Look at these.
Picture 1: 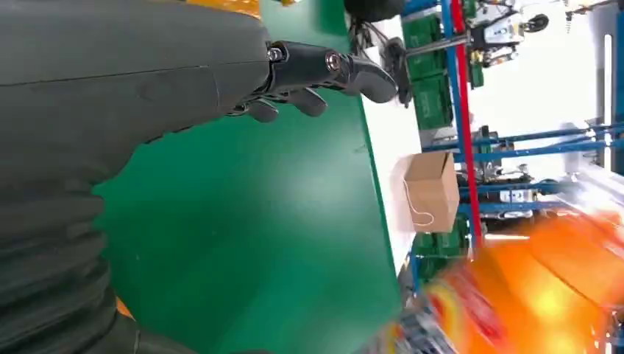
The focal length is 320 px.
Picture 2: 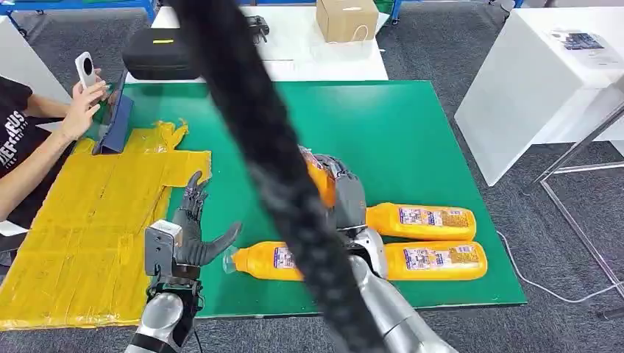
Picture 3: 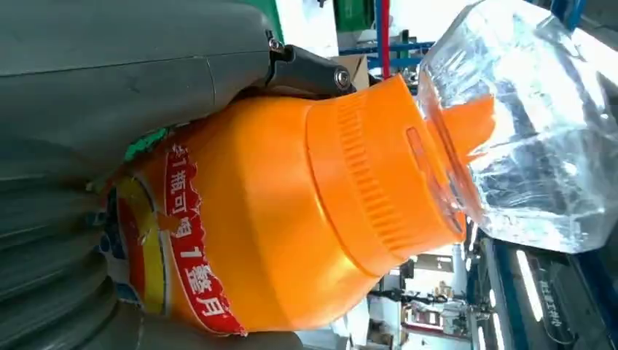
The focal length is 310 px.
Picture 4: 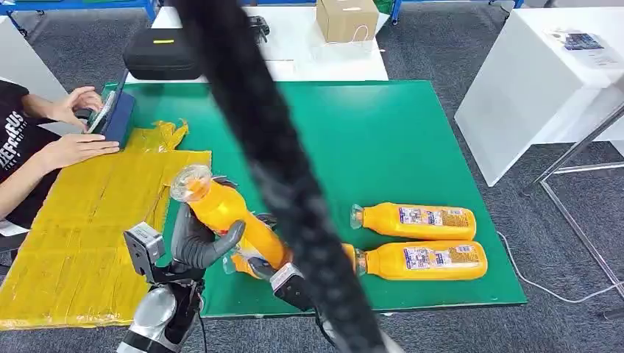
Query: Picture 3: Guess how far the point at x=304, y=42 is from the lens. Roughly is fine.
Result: 74 centimetres
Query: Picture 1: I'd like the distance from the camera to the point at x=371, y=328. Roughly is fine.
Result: 66 centimetres
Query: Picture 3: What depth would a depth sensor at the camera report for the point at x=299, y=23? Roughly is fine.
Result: 70 centimetres
